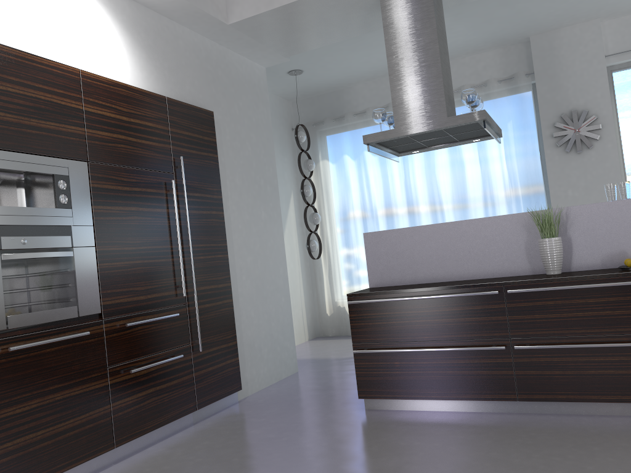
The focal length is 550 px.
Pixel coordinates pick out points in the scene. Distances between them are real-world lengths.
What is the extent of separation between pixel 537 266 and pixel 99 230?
2.97 meters

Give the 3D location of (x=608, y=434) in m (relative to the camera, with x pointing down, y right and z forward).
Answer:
(1.09, 1.61, 2.99)

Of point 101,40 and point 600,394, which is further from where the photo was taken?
point 101,40

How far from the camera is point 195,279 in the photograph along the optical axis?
4248mm

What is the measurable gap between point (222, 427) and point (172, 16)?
3.22m

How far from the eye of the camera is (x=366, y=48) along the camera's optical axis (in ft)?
20.8

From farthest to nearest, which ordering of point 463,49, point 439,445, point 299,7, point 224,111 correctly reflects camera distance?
1. point 463,49
2. point 224,111
3. point 299,7
4. point 439,445

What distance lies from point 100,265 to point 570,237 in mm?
3130

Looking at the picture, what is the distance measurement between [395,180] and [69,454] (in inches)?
211

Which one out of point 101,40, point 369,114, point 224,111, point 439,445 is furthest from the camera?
point 369,114

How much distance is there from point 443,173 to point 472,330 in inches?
150

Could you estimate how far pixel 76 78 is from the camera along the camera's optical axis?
3.45 meters

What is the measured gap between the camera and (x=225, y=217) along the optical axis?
4807 millimetres

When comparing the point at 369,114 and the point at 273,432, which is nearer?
the point at 273,432

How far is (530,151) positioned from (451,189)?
3.40 feet

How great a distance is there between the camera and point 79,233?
3.33 meters

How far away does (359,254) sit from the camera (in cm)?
763

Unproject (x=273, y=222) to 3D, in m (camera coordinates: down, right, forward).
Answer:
(-0.15, -0.42, 5.56)

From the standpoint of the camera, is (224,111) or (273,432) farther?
(224,111)

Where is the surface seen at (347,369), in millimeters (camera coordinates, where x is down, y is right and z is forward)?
(1332, 325, 5483)

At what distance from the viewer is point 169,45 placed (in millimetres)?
4403

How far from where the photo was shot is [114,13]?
3895 mm

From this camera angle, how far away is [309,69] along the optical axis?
6848 millimetres
